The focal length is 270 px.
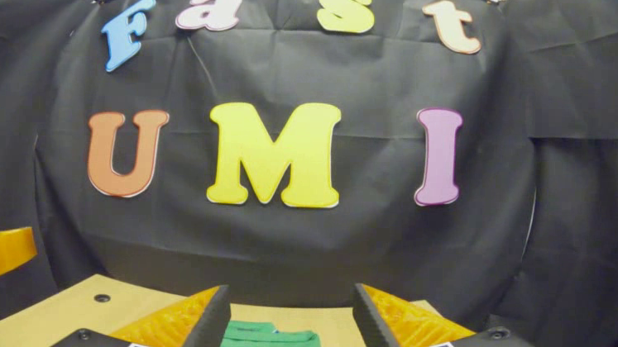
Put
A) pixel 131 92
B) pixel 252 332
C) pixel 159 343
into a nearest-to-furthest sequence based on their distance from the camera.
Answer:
pixel 159 343 → pixel 252 332 → pixel 131 92

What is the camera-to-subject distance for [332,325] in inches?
23.41

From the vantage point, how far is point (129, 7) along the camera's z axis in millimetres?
667

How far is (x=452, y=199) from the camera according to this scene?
672 mm

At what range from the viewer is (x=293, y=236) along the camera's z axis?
669 mm

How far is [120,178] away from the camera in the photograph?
2.090ft

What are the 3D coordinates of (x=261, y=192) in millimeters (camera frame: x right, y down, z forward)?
(-120, 57, 668)

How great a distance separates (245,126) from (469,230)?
742 mm

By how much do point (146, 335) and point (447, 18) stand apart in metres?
1.14

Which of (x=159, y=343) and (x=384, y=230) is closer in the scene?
(x=159, y=343)

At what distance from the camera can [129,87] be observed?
0.65 meters

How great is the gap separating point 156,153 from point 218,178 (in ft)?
0.69

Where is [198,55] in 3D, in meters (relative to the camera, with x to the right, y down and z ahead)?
(-0.325, -0.406, 0.670)

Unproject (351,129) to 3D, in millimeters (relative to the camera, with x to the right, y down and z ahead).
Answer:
(112, -131, 679)

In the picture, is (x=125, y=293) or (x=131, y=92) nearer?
(x=125, y=293)

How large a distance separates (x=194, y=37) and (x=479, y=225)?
1106 mm

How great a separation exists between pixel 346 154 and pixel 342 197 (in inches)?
4.95

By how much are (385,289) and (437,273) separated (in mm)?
176

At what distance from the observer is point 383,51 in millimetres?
709

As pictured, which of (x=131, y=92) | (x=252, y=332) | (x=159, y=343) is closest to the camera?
(x=159, y=343)

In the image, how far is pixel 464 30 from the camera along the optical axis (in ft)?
2.33

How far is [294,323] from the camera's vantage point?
59.6 cm

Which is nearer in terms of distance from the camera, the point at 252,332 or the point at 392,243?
the point at 252,332
